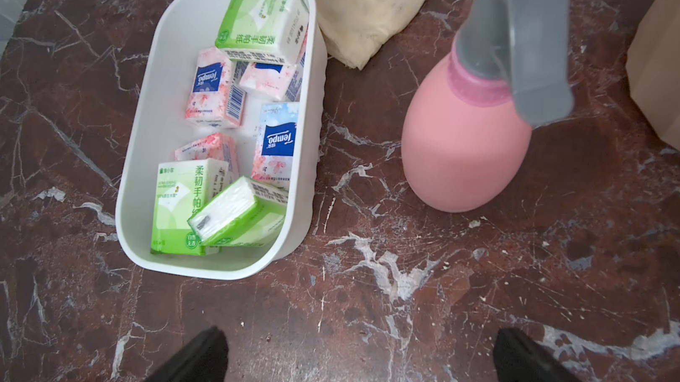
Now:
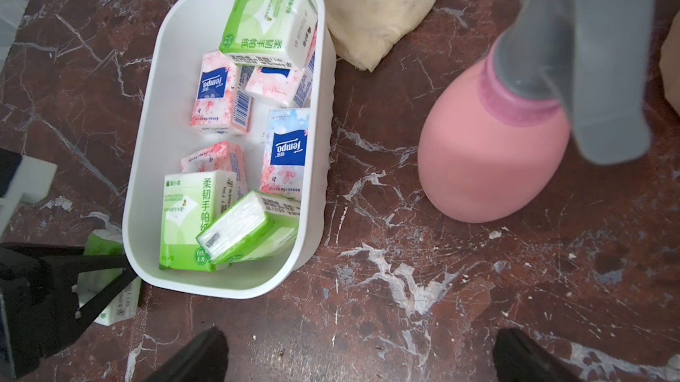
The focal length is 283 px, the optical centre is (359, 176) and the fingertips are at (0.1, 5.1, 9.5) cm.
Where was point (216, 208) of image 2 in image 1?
[208, 194]
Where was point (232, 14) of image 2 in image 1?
[228, 12]
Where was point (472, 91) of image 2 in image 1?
[442, 76]
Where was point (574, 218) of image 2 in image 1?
[548, 208]
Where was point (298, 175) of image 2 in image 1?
[287, 164]
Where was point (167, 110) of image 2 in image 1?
[162, 103]
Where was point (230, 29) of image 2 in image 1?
[226, 25]
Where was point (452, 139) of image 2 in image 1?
[427, 124]
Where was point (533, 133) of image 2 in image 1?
[495, 114]
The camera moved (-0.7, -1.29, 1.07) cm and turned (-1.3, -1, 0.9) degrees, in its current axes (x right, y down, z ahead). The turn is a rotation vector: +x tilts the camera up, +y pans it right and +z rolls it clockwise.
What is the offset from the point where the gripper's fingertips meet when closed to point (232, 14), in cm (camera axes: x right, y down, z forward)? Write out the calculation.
Same point in image 1: (228, 12)
Lens distortion: small
Corrected for the turn = (228, 12) rotated by (1.3, 1, -0.9) degrees = (230, 7)
Disparity in y = 7 − 14 = -7 px, too small to triangulate
Depth by eye ≈ 25.2 cm
Right of the camera ≈ -11.3 cm
Down from the camera ≈ -13.5 cm
From the fingertips = (right, down, depth) − fingertips = (-11.3, -13.5, 25.2) − (0.1, 5.1, 9.5) = (-11.4, -18.6, 15.7) cm
Is that point where the fingertips would close? no
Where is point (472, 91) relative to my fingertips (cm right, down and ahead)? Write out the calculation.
Same point in image 1: (442, 76)
Lens distortion: small
Corrected for the turn = (442, 76) rotated by (1.3, 1, -0.9) degrees = (446, 67)
Disparity in x = 446 − 472 = -26 px
Pixels from centre = 446 − 359 = 87 px
Depth = (focal length × move right − pixels from centre × move ahead) / disparity = (283 × (-0.7) − 87 × 1.07) / (-26) = (-198.1 − 93.09) / (-26) = -291.19 / (-26) = 11.2 cm
Right of the camera ≈ 4.5 cm
Down from the camera ≈ -3.1 cm
From the fingertips = (right, down, depth) − fingertips = (4.5, -3.1, 11.2) − (0.1, 5.1, 9.5) = (4.4, -8.2, 1.7) cm
Is that point where the fingertips would close? no
